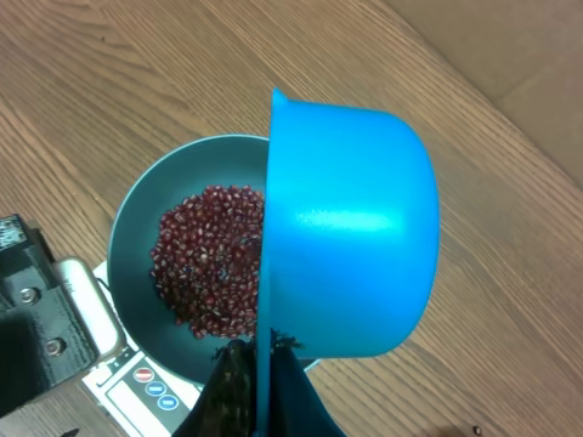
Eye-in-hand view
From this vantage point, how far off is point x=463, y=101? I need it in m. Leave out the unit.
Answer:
0.444
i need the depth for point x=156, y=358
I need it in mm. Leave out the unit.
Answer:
234
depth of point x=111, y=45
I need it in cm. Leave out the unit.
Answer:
38.1
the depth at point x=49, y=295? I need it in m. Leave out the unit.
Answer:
0.133
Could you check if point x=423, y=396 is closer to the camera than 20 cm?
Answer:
nope
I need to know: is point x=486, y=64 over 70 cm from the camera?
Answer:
nope
